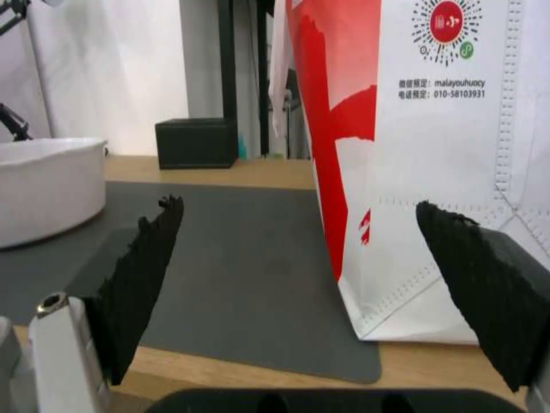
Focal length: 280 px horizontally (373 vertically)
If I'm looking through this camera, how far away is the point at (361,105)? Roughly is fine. Approximately 22 centimeters
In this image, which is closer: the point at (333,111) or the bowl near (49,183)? The point at (333,111)
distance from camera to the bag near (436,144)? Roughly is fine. Approximately 21 centimeters
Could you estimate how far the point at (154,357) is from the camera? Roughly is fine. Approximately 24 centimeters
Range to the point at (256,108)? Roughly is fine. Approximately 150 centimeters
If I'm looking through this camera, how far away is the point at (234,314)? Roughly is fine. Approximately 28 centimeters
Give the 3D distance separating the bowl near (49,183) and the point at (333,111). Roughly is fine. Approximately 44 centimeters
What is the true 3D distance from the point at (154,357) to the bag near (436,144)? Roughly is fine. Approximately 27 centimeters
